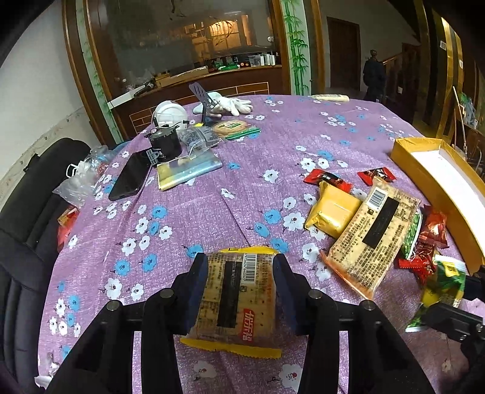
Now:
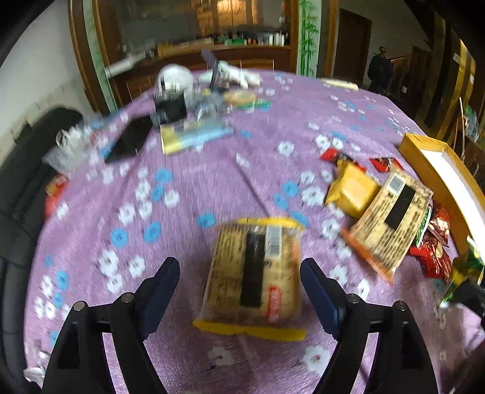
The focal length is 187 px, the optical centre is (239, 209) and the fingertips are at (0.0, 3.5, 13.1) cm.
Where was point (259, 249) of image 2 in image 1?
[235, 275]
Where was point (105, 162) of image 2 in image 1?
[109, 198]
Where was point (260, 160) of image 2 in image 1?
[245, 190]
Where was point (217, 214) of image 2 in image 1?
[204, 245]
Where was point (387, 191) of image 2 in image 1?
[367, 207]
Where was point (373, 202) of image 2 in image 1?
[352, 221]
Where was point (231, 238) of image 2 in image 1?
[211, 267]
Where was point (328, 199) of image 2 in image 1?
[307, 223]
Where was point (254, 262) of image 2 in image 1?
[231, 288]
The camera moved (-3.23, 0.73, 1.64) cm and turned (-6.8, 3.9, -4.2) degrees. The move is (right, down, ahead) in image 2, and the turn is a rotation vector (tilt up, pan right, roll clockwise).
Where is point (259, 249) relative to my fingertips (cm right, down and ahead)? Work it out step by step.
In image 1: (235, 275)
Lens distortion: small
Without the rotation = (235, 275) rotated by (6.8, -3.9, 4.2) degrees = (219, 250)
Shift in x = 219 − 259 = -40 px
Pixels from centre = 219 − 239 = -20 px
Depth = (focal length × move right − pixels from centre × move ahead) ÷ shift = (187 × (-3.23) − (-20) × 1.64) ÷ (-40) = (-604.01 − (-32.8)) ÷ (-40) = -571.21 ÷ (-40) = 14.3 cm
Right of the camera = (x − centre x) × depth ÷ focal length = (259 − 239) × 14.3 ÷ 187 = 1.5 cm
Down from the camera = (y − centre y) × depth ÷ focal length = (249 − 209) × 14.3 ÷ 187 = 3.1 cm
Offset = (right, down, depth) − fingertips = (1.5, 3.1, 14.3) − (0.0, 3.5, 13.1) = (1.5, -0.4, 1.2) cm
Between the fingers? maybe
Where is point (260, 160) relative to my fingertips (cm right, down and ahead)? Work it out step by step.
In image 1: (245, 190)
Lens distortion: small
Without the rotation = (245, 190) rotated by (6.8, -3.9, 4.2) degrees = (234, 167)
Shift in x = 234 − 260 = -26 px
Pixels from centre = 234 − 239 = -5 px
Depth = (focal length × move right − pixels from centre × move ahead) ÷ shift = (187 × (-3.23) − (-5) × 1.64) ÷ (-26) = (-604.01 − (-8.2)) ÷ (-26) = -595.81 ÷ (-26) = 22.9 cm
Right of the camera ≈ 2.7 cm
Down from the camera ≈ -6.2 cm
Offset = (right, down, depth) − fingertips = (2.7, -6.2, 22.9) − (0.0, 3.5, 13.1) = (2.7, -9.7, 9.8) cm
Between the fingers? no
